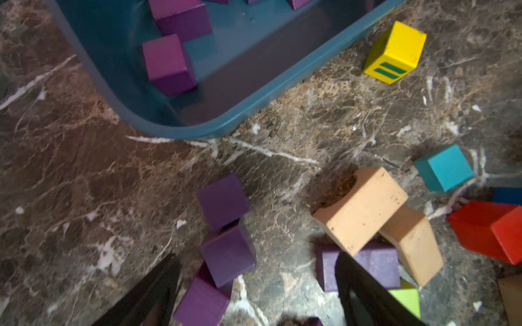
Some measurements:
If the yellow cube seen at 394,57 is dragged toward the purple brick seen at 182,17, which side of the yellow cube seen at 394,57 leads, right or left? left
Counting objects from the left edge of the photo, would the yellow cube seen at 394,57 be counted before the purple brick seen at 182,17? no
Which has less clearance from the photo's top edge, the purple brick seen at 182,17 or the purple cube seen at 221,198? the purple brick
